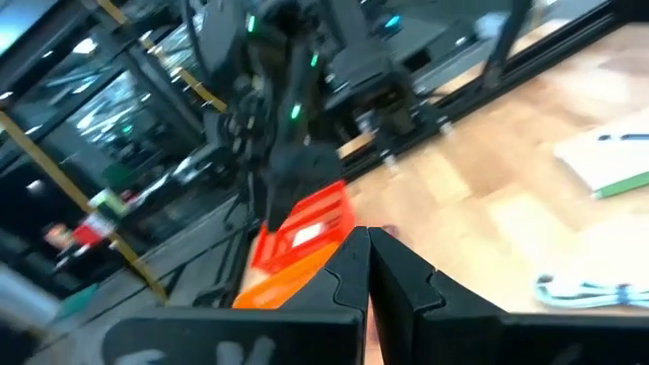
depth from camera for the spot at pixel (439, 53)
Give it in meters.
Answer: It's 0.806 meters away.
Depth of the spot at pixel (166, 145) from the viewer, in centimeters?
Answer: That's 288.7 centimeters.
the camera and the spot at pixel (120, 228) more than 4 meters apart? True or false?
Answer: false
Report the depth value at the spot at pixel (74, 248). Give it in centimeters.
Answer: 209.8 centimeters or so.
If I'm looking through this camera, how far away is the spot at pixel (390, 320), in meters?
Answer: It's about 0.075 meters away.
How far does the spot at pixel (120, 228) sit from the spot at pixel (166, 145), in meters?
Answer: My estimate is 1.107 meters.
